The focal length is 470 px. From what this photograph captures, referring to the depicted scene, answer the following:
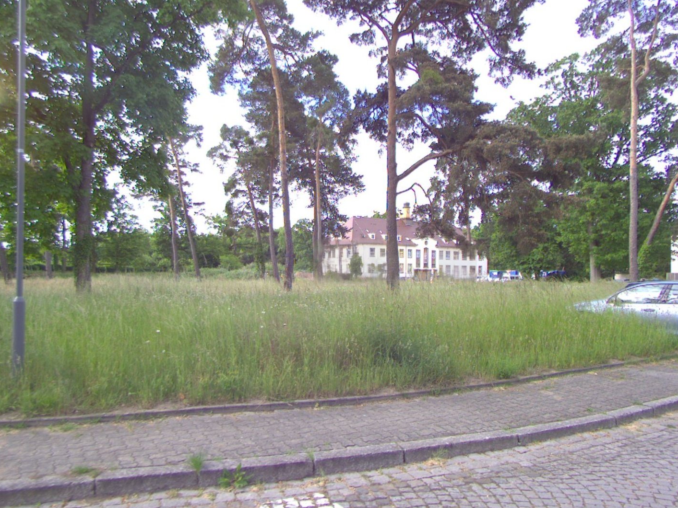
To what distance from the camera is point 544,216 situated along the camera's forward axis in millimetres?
15515

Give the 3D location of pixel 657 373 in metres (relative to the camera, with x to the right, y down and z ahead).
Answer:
(4.64, 1.69, 7.30)

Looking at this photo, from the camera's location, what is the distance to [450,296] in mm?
8343

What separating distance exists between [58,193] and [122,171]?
8.31ft

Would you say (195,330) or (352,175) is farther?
(352,175)

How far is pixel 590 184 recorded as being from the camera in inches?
2152

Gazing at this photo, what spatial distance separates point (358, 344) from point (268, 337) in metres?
1.24

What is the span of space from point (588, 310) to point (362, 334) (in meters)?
4.99

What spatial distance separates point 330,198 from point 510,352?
52285mm

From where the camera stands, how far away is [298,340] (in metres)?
6.16

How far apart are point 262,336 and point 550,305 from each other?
18.2 ft

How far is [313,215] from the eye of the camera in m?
52.9

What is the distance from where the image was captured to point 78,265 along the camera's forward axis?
54.9ft

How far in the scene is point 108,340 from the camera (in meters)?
5.57

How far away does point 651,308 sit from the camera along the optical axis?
9163 millimetres

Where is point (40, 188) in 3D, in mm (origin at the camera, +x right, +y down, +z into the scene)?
(-10159, -2164, 15335)

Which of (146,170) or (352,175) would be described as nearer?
(146,170)

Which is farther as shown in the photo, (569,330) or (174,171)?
(174,171)

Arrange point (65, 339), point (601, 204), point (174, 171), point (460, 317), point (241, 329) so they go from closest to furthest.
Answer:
point (65, 339), point (241, 329), point (460, 317), point (174, 171), point (601, 204)

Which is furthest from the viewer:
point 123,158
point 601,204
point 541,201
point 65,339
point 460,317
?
point 601,204

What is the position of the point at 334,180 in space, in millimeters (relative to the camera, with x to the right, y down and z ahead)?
(-668, -8701, 58712)

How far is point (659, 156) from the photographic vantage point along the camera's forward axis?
57.6 m

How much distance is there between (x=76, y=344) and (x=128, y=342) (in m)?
1.14
